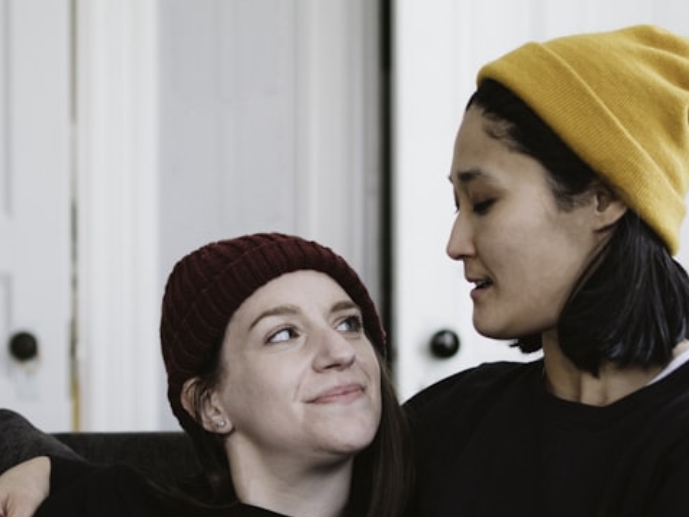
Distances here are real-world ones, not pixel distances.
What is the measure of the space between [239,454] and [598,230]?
0.53m

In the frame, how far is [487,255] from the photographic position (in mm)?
1345

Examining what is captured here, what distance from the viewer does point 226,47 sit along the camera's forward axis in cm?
295

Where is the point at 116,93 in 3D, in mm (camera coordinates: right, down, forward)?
(-489, -355, 2613)

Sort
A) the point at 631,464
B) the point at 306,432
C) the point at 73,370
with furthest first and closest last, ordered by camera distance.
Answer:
the point at 73,370 > the point at 306,432 > the point at 631,464

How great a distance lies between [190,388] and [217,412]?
0.05 m

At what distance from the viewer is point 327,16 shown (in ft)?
9.67

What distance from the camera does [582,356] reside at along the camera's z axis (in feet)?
4.25

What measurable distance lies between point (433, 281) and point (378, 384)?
1.06m

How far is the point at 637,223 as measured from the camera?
4.27 feet

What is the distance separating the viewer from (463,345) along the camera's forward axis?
2.57 m

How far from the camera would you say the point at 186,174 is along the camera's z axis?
3.00 metres

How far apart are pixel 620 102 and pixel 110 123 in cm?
154

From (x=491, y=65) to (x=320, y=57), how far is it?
62.9 inches

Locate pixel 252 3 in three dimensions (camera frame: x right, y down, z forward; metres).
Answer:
(-0.22, -0.61, 2.95)

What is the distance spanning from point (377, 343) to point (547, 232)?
39 cm

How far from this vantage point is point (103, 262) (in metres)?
2.59

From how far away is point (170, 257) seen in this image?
2.99 meters

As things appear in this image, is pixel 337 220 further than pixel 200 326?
Yes

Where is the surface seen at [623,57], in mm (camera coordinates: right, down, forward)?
(284, -207, 1305)

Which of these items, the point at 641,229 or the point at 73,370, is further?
the point at 73,370

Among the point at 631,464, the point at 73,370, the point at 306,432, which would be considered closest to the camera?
the point at 631,464
